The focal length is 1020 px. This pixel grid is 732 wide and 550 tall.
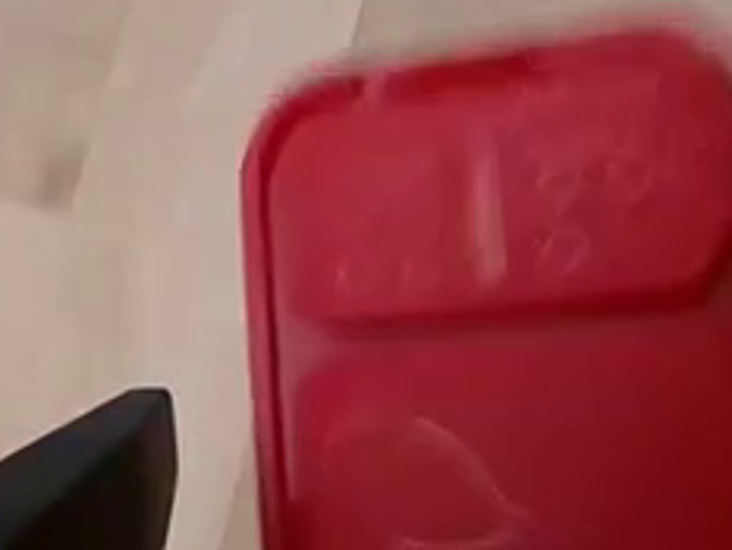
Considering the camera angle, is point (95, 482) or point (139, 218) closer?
point (95, 482)

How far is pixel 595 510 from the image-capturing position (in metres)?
0.084

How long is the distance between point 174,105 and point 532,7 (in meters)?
0.068

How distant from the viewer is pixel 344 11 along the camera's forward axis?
0.605 ft

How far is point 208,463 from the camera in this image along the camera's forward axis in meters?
0.181

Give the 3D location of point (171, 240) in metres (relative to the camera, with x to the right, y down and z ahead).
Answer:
(-0.036, -0.006, 0.188)

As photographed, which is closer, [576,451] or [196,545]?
[576,451]

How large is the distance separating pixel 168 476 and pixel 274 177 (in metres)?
0.034

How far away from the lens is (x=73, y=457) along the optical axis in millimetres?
86

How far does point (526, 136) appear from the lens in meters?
0.089

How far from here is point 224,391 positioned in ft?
0.595

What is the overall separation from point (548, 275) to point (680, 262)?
0.011 m

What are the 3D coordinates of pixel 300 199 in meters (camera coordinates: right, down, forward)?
(-0.006, -0.007, 0.094)

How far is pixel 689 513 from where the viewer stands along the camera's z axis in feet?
0.269

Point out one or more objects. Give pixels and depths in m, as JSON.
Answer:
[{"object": "lid", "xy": [730, 325], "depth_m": 0.083}, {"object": "red-lidded spice box", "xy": [529, 419], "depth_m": 0.086}]

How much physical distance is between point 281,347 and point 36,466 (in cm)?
2.4

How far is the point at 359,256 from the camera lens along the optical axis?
92 mm
